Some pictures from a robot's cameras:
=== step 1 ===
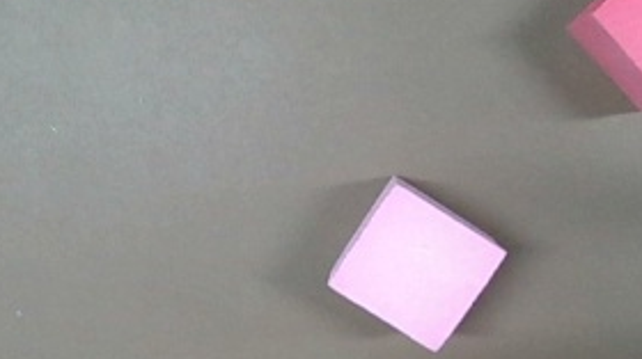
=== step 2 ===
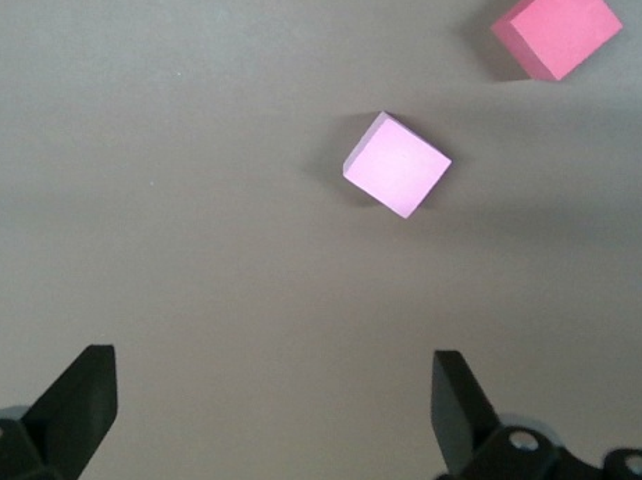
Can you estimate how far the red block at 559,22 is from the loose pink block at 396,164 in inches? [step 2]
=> 6 inches.
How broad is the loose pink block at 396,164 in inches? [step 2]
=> 3 inches.
